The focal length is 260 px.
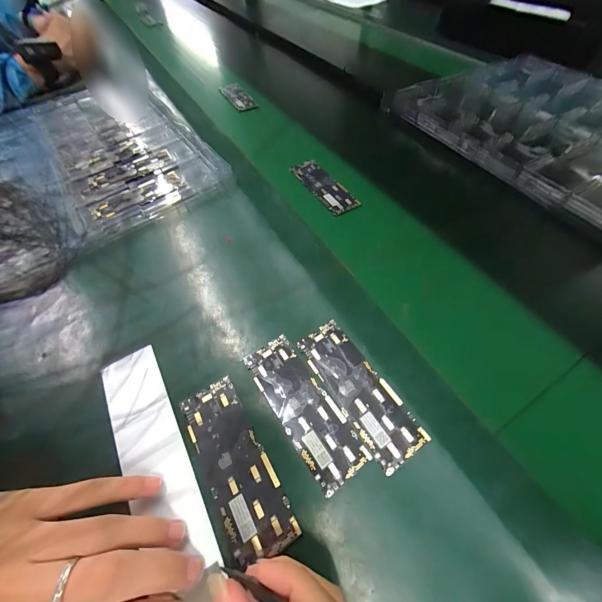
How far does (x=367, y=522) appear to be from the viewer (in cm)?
18.1

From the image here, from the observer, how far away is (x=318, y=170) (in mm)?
380

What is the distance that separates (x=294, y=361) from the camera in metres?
0.239

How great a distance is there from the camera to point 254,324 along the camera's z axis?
15.81 inches

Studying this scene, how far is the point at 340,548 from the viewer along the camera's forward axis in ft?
0.566

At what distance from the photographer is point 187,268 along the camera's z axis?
386 millimetres

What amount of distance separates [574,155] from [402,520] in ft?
1.845

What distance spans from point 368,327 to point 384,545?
0.164 metres

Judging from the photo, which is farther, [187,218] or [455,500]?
[187,218]

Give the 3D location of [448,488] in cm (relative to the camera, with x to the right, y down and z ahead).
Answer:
(10.6, 13.4, 18.6)

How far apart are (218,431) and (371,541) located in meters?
0.132

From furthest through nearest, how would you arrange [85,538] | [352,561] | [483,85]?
[483,85]
[352,561]
[85,538]

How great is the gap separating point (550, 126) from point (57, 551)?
76.1 centimetres

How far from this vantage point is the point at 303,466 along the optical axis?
7.70 inches

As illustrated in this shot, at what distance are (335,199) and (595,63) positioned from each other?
2.377 ft

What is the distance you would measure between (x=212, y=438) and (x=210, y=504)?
4.2 cm

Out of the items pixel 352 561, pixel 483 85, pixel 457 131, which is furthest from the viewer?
pixel 483 85

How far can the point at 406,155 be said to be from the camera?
1.571ft

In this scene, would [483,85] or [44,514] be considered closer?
[44,514]

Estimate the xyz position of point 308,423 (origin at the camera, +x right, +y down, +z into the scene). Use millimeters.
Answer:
(6, 99, 210)

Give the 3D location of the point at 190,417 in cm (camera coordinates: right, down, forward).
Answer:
(-9.1, 9.6, 21.4)

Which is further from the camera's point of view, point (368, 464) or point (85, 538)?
point (368, 464)

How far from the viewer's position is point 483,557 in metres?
0.167
